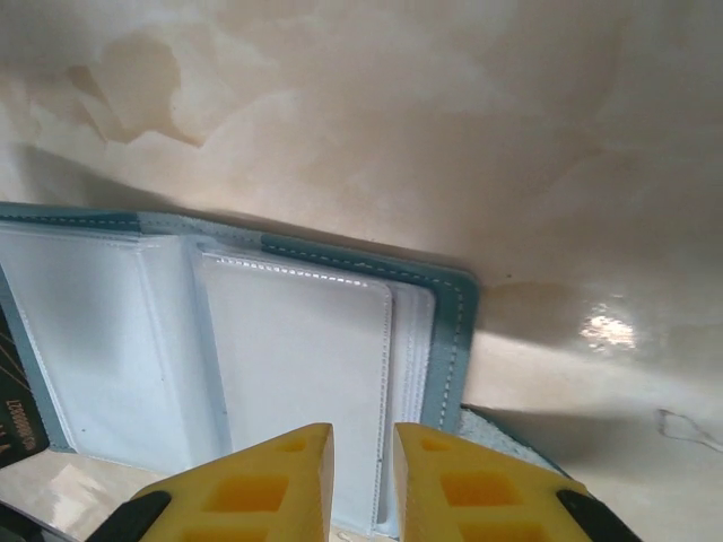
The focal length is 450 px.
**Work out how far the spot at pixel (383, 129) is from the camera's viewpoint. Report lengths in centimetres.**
9.7 cm

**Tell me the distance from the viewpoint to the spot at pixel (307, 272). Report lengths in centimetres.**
11.3 cm

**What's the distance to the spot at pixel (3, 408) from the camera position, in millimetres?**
155 mm

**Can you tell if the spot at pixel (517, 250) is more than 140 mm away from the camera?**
no

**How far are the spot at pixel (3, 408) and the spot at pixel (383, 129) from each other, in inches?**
6.4 in

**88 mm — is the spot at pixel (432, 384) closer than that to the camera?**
no

